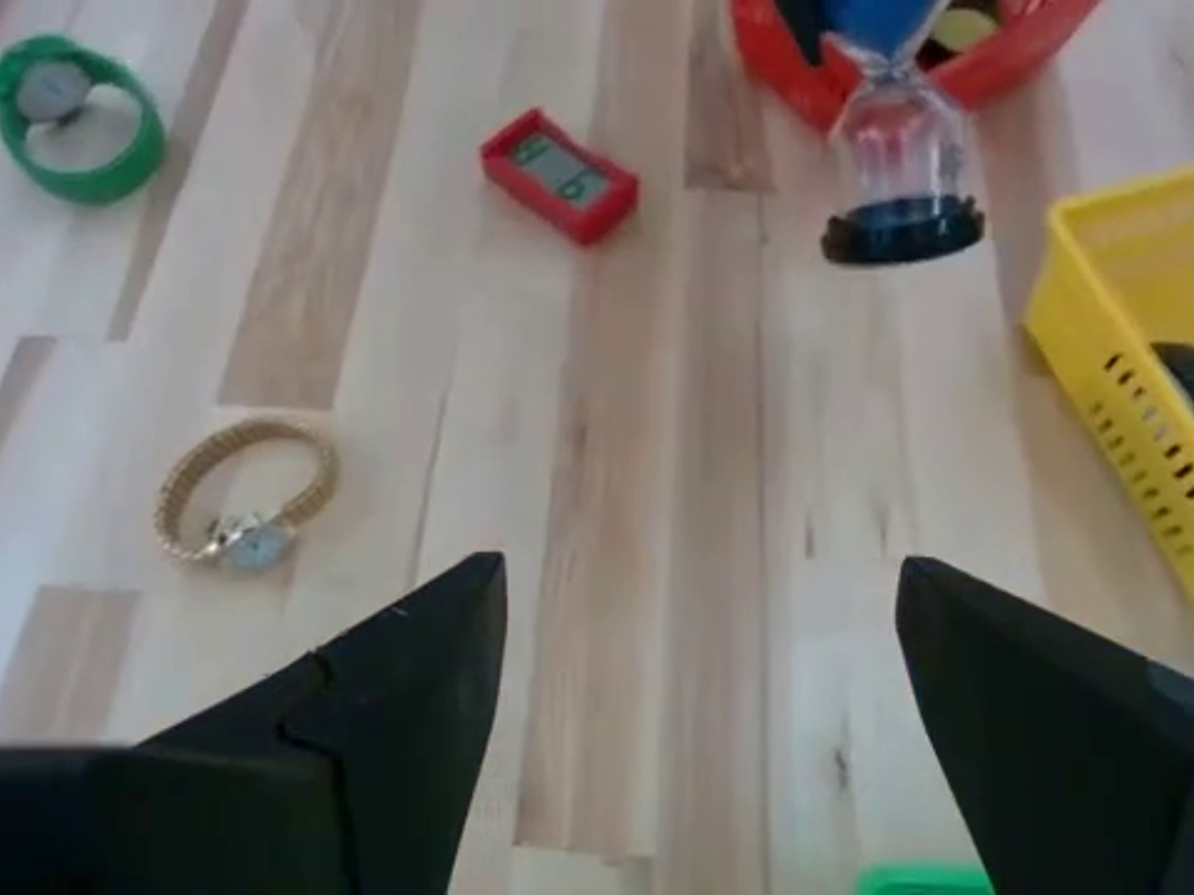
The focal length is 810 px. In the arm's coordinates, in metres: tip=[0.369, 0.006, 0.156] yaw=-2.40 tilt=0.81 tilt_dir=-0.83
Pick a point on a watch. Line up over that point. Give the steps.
Watch: at (247, 543)
Where the gripper would land: (659, 737)
Error right in the picture ≈ -0.140 m
Error up in the picture ≈ 0.059 m
Picture right, in the arm's axes = (cos(yaw), sin(yaw)) = (cos(-2.40), sin(-2.40)) = (-0.737, -0.675)
Picture up, in the arm's axes = (-sin(yaw), cos(yaw)) = (0.675, -0.737)
Move = error right * picture right + error up * picture up = -0.140 * (-0.737, -0.675) + 0.059 * (0.675, -0.737) = (0.143, 0.051) m
New position = tip + move = (0.369, 0.006) + (0.143, 0.051) = (0.512, 0.057) m
Distance to move = sqrt(0.143^2 + 0.051^2) = 0.152 m
Lined up already (within 0.02 m)? 0.152 >= 0.02, so no
